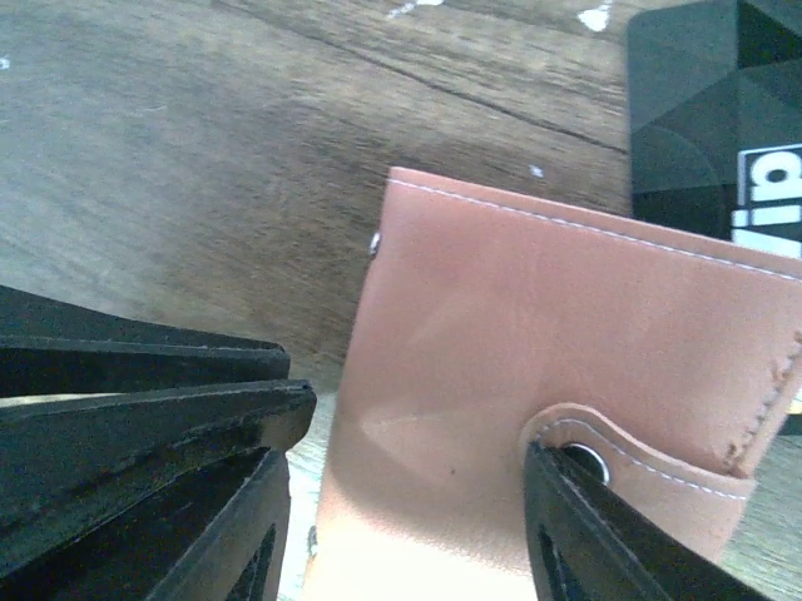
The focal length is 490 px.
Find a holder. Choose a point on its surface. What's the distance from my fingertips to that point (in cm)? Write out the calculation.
Where the fingertips would meet: pixel (406, 476), depth ≈ 9.5 cm
Holder: pixel (526, 326), depth ≈ 8.9 cm
Forward = object depth - fingertip depth = 8.9 - 9.5 = -0.6 cm
Right of the fingertips ≈ 2.2 cm
Down from the fingertips ≈ -3.0 cm
Distance = sqrt(forward^2 + right^2 + down^2) = sqrt((-0.6)^2 + 2.2^2 + (-3.0)^2) = 3.8 cm
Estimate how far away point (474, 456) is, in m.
0.10
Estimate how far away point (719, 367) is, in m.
0.08
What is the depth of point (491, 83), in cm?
10.0
